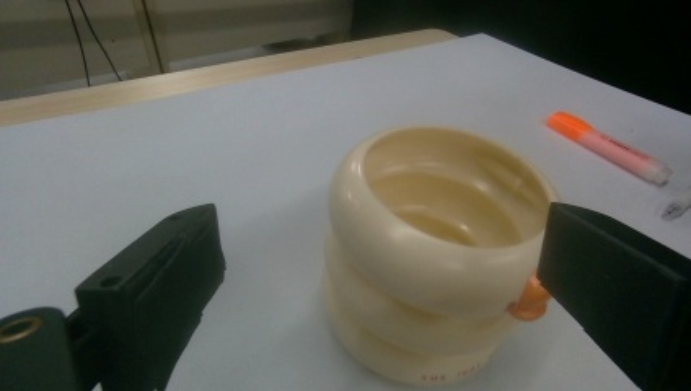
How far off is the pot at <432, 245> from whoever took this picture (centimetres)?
roughly 12.2cm

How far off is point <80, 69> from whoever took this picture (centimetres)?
roughly 117.6cm

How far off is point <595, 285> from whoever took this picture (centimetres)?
roughly 7.6cm

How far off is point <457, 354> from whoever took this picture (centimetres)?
roughly 14.9cm

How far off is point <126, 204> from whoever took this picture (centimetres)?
roughly 25.2cm

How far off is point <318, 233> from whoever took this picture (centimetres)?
roughly 24.9cm

